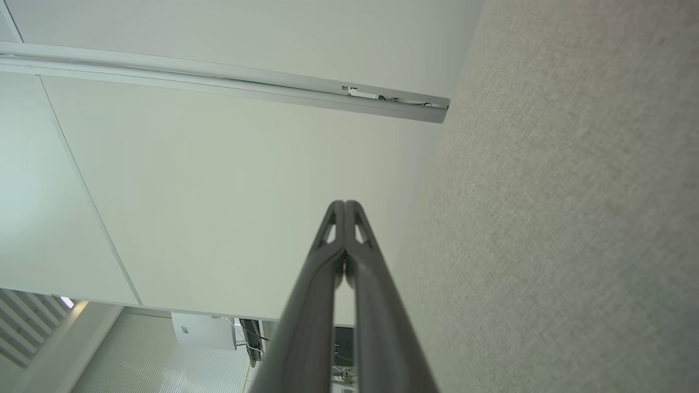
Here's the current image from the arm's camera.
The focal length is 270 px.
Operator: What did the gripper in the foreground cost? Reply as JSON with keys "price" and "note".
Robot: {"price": null, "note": "can't tell the price from a photo"}
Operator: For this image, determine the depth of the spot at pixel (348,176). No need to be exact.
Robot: 0.77 m.
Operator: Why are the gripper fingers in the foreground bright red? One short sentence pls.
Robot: They aren't red, they're dark grey.
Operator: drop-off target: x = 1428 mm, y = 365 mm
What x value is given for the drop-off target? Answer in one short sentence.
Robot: The drop-off target's x is 1428 mm.
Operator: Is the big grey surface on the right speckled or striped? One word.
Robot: Speckled
